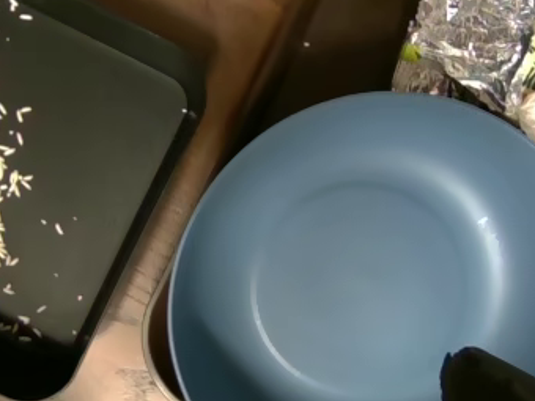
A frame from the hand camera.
- The black tray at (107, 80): lateral and vertical shift needed to align the TCP? Measure in cm.
= 5.1 left, 0.9 up
- L/R offset to the dark blue plate at (391, 246) from the tips? Measure in cm.
= 10.2 right
- How far is it, along the gripper's heading, from the fingertips to the dark blue plate at (391, 246)? Measure in cm. Number only.
= 16.7
